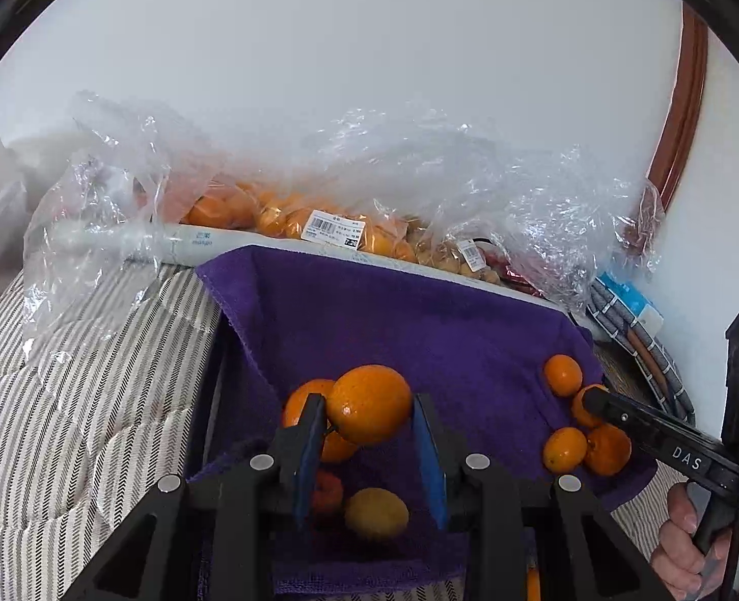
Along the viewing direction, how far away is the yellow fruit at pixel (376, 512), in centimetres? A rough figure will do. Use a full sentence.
From where the picture was taken, the yellow fruit at pixel (376, 512) is about 11 cm away.
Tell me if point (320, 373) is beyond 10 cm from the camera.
yes
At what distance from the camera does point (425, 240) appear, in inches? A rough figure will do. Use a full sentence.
From the lens, point (425, 240) is about 13 in away.
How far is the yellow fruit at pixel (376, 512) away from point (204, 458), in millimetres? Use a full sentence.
A straight line from the yellow fruit at pixel (376, 512) to point (204, 458) would be 73 mm long.
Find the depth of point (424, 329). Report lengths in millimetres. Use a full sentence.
The distance between the lens and point (424, 329) is 247 mm.
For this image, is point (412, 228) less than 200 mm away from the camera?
no
